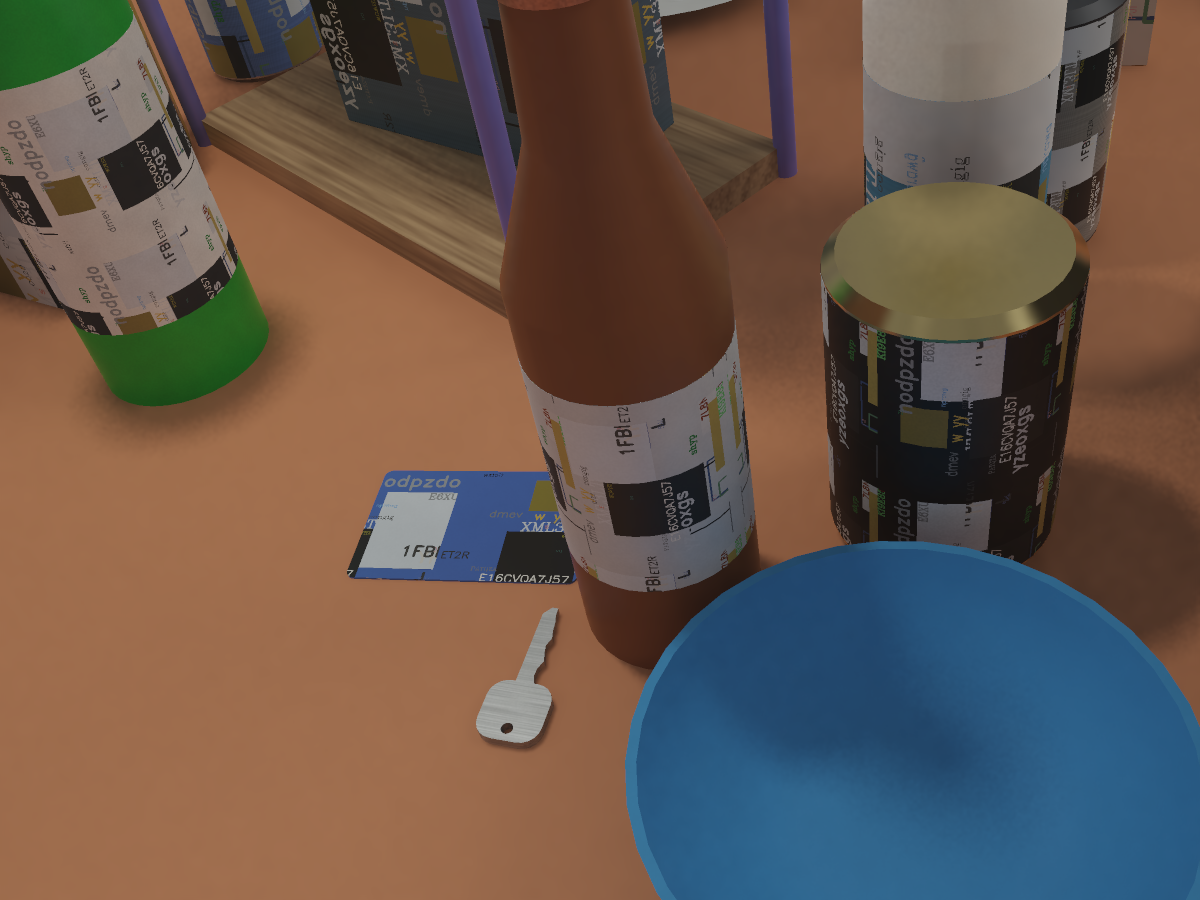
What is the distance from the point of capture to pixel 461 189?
1.958 feet

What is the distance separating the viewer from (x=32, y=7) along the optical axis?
42.0 cm

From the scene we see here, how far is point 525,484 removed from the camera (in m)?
0.464

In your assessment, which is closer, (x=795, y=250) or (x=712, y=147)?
(x=795, y=250)

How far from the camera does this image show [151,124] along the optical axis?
0.470 metres

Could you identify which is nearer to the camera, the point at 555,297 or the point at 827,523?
the point at 555,297

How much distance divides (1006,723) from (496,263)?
0.984 ft

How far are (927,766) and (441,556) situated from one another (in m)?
0.185

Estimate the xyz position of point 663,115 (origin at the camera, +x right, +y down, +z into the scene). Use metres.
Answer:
(0.031, -0.163, 0.600)

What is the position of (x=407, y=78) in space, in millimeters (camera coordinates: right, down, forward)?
(-96, -185, 612)

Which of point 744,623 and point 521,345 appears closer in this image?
point 521,345

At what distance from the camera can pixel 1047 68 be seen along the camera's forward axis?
389 mm

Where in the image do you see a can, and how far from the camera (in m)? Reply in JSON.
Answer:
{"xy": [951, 366], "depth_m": 0.332}

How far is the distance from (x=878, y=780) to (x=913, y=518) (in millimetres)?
80

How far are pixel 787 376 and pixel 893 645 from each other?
146 mm

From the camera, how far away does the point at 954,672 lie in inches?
14.30

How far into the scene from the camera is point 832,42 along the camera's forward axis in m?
0.676

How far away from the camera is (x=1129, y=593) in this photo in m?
0.387
